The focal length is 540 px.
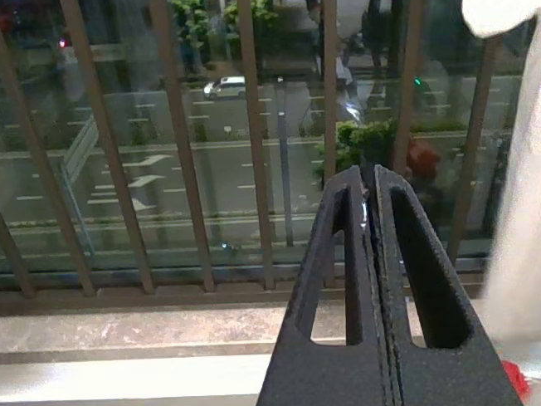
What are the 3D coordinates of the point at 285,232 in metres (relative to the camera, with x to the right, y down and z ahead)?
(0.034, 0.062, 1.159)

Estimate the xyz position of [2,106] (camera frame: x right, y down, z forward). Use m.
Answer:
(-0.472, -0.170, 0.999)

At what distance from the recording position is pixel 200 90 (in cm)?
96.2

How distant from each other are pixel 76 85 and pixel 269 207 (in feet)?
1.378

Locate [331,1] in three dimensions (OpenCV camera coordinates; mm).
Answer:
(97, -317, 848)

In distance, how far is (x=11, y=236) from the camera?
1.185 metres

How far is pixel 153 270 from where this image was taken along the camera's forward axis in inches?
48.94

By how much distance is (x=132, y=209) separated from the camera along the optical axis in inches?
44.06

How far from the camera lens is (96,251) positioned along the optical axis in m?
1.216

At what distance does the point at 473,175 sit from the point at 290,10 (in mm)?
476

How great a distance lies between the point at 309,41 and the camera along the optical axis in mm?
894

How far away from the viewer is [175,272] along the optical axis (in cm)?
124.9

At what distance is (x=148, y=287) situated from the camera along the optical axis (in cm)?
123.9

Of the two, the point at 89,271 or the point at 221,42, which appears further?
the point at 89,271

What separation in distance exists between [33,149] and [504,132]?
0.876 m

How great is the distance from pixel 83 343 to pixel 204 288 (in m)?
0.290

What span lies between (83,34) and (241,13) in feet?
0.855

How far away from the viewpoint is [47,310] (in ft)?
4.218

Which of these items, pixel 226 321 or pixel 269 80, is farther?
pixel 226 321

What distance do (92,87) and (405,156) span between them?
0.574 meters
